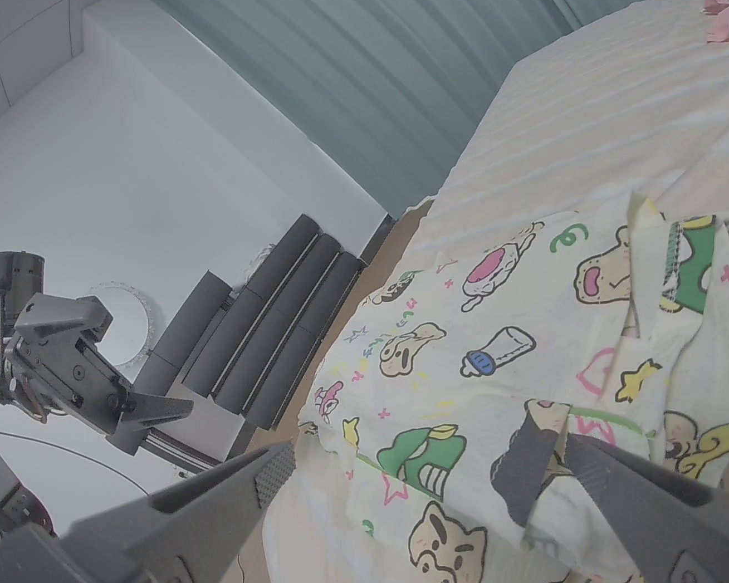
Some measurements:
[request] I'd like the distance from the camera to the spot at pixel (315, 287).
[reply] around 1.812 m
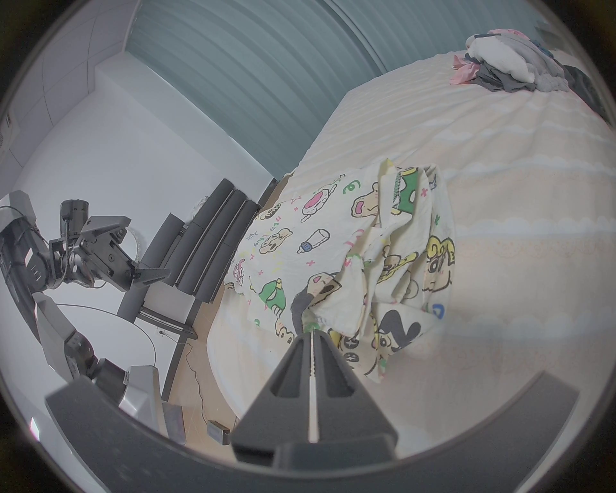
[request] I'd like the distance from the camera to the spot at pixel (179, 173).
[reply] around 1.335 m
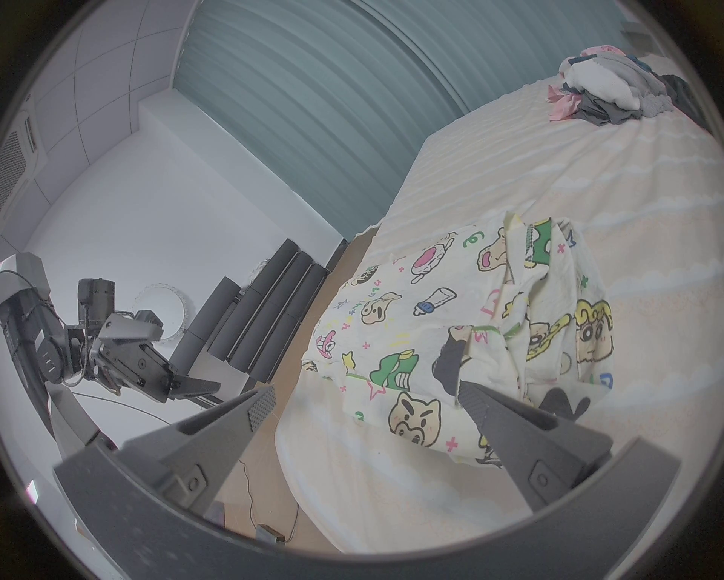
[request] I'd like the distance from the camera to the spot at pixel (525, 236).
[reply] around 0.120 m
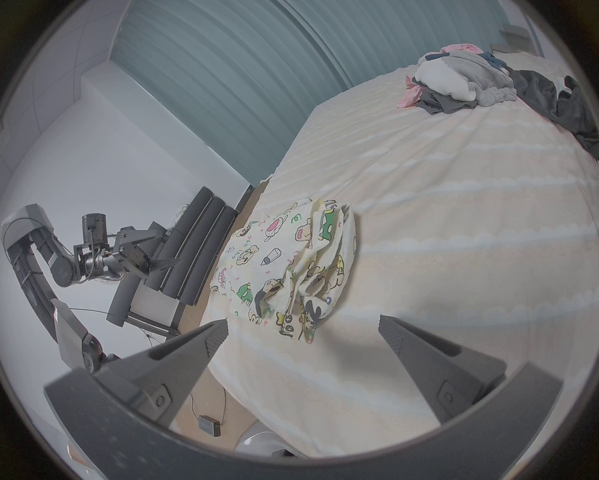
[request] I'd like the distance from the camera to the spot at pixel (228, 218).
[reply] around 1.823 m
